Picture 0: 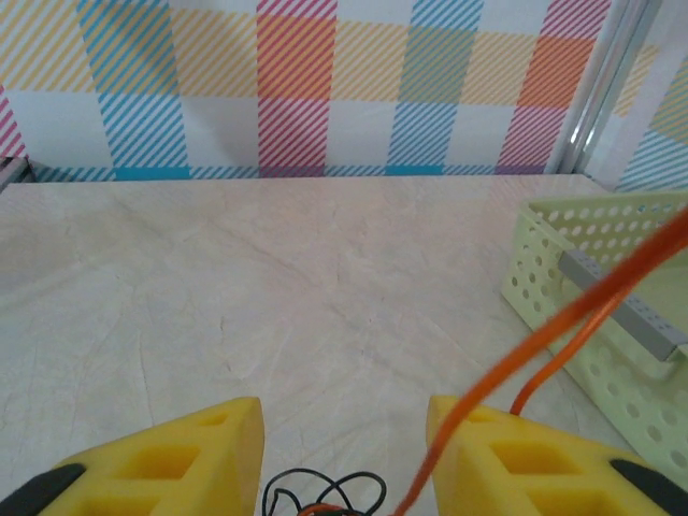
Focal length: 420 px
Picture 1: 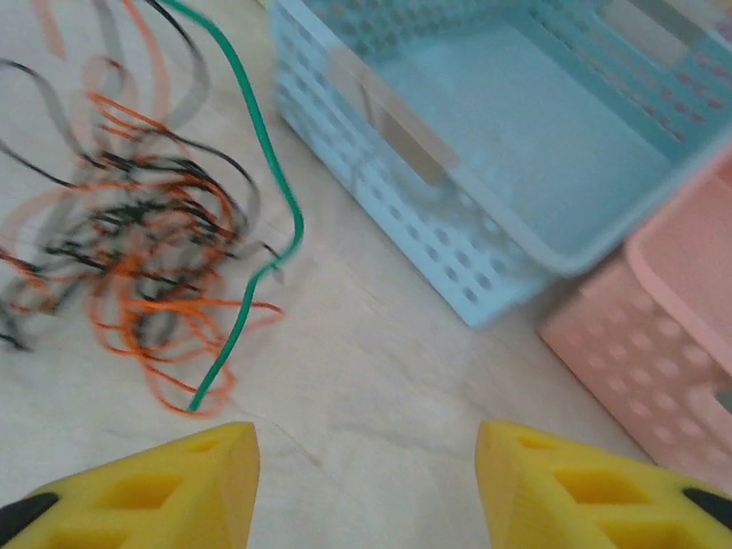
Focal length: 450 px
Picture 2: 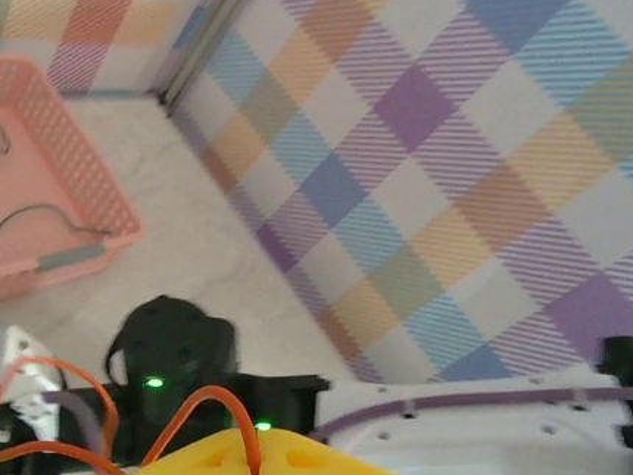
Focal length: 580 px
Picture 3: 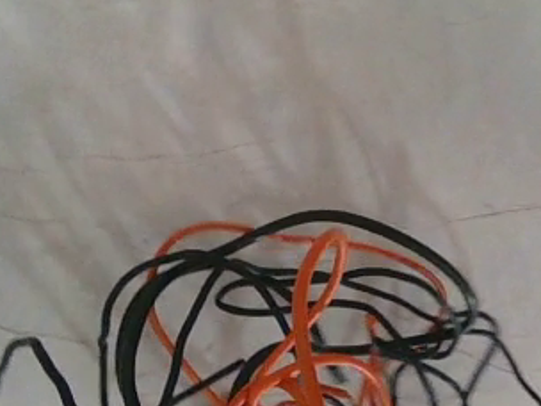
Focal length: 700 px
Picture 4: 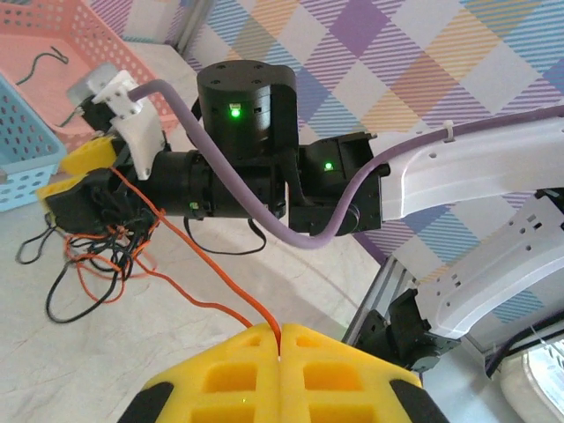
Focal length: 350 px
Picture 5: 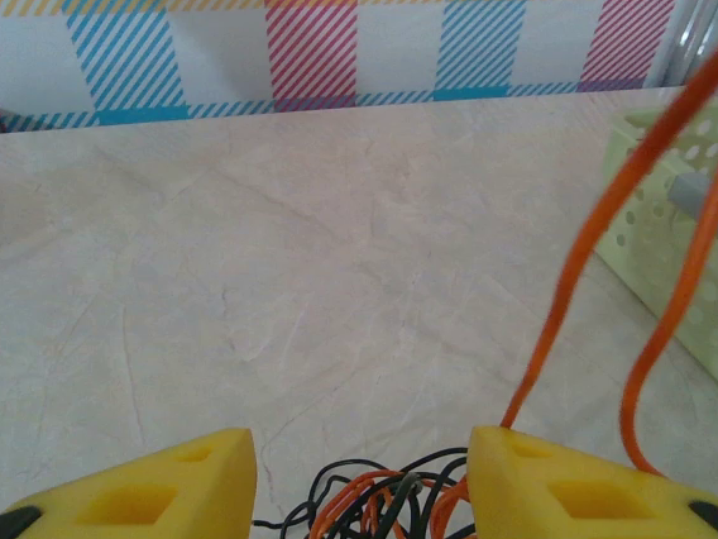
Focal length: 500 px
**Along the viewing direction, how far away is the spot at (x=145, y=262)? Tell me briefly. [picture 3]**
16.2cm.

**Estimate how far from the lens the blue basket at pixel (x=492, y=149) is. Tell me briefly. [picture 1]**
Somewhere near 32.2cm.

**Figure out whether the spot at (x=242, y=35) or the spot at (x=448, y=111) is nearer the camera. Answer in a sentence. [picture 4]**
It's the spot at (x=448, y=111).

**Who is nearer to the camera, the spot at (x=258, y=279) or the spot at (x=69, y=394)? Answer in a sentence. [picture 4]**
It's the spot at (x=69, y=394).

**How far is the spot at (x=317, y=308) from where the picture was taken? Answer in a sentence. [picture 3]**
That's 16.1cm.

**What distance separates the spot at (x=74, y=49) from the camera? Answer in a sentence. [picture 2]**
I'd say 79.0cm.

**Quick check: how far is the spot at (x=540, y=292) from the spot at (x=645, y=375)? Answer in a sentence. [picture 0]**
The distance is about 8.6cm.

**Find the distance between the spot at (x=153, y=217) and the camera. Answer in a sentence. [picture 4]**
I'd say 29.2cm.

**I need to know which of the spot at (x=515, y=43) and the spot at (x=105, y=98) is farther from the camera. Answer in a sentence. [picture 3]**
The spot at (x=515, y=43) is the farther one.

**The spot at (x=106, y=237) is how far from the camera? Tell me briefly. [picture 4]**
29.2cm or so.

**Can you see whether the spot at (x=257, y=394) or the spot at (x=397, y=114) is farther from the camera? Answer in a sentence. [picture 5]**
That's the spot at (x=397, y=114).

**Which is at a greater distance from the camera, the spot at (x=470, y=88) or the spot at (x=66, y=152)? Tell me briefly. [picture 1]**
Looks like the spot at (x=470, y=88).

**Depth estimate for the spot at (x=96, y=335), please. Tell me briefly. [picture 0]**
Maybe 27.6cm.

